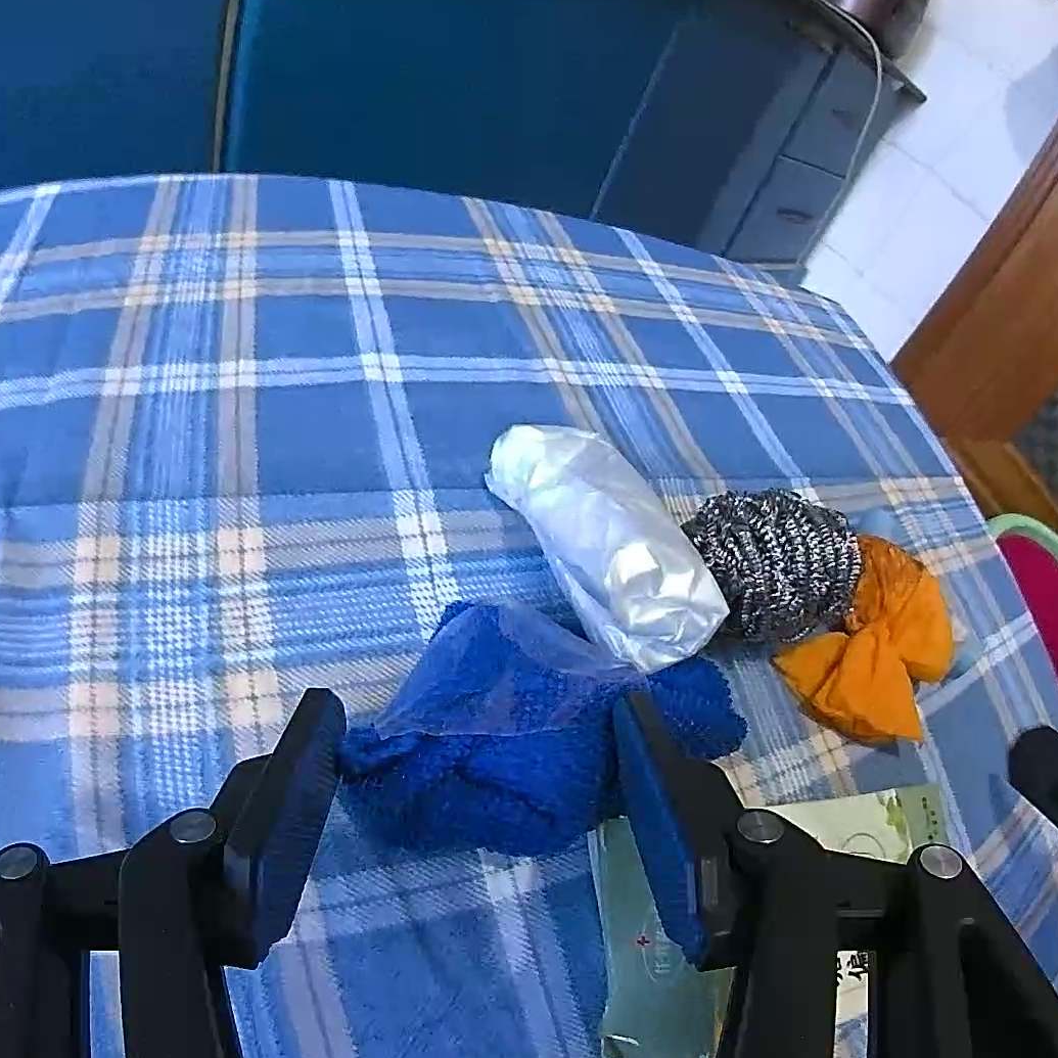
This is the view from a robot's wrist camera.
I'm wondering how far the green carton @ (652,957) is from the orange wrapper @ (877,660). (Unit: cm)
11.7

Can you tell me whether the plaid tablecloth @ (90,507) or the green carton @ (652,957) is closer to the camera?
green carton

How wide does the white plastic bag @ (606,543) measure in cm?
3.1

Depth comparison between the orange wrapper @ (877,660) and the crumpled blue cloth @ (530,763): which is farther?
orange wrapper

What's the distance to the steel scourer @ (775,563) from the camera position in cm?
14.6

